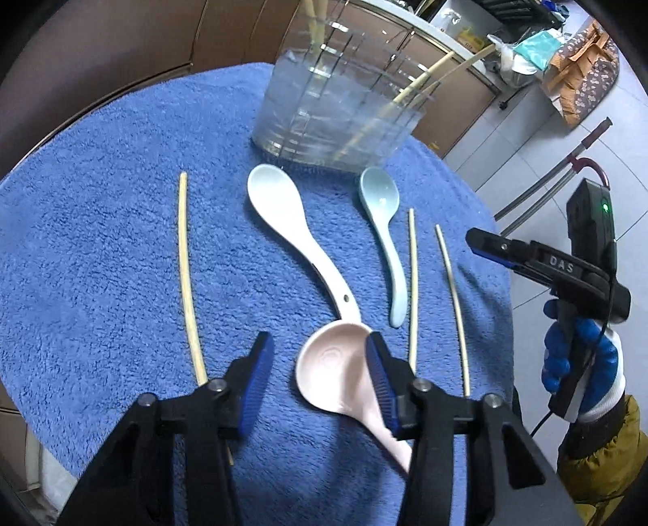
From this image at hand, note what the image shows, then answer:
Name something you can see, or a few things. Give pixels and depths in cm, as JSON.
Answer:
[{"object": "pink spoon", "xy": [336, 372], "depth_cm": 12.7}]

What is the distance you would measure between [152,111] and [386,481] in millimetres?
394

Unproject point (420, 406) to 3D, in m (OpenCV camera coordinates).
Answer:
(0.033, 0.044, 0.068)

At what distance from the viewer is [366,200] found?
21.1 centimetres

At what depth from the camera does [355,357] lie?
0.132 meters

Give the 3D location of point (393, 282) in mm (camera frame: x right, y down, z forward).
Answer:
(54, 7, 179)

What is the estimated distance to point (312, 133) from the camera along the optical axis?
18.4 cm

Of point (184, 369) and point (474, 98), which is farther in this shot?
point (474, 98)

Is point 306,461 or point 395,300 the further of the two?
point 395,300

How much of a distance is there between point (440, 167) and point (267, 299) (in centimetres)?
41.6

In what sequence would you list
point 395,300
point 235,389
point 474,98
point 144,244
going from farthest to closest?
1. point 474,98
2. point 395,300
3. point 144,244
4. point 235,389

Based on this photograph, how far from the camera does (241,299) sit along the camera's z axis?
0.459 feet

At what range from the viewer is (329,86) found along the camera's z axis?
0.476ft

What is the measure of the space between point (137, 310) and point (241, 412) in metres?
0.088

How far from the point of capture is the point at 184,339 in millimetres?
113

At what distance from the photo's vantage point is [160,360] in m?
0.102

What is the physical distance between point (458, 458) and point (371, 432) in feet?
0.332

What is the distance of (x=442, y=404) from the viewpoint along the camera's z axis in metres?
0.064
